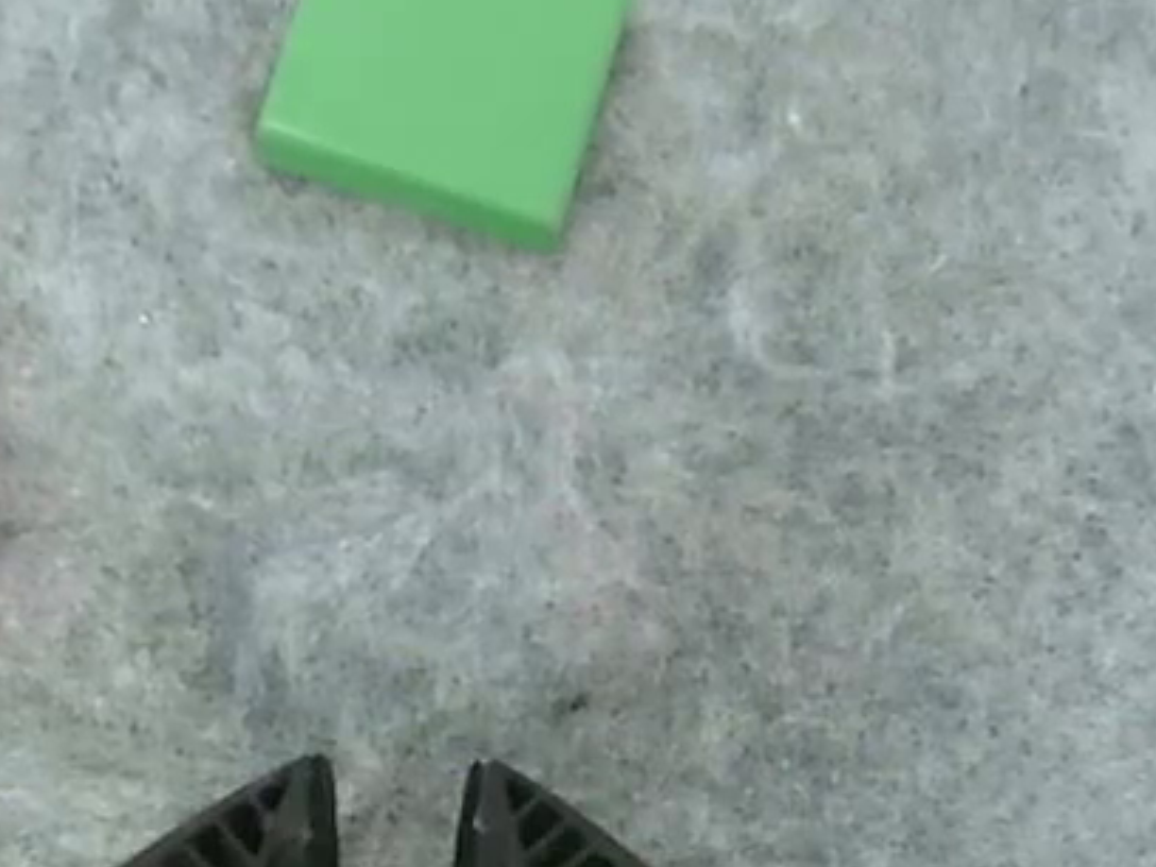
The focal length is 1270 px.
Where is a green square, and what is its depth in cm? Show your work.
Pixel: (454, 66)
Endpoints: (296, 7), (599, 101)
Span in pixels = √((599 - 296)² + (101 - 7)²) = 317 px
Actual span ≈ 3.5 cm
Distance = focal length × actual span / span in pixels = 1270 × 3.5 / 317 = 14.0 cm
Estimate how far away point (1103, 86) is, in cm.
16.8
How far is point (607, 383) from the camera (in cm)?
15.4
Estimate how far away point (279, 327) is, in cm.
14.8
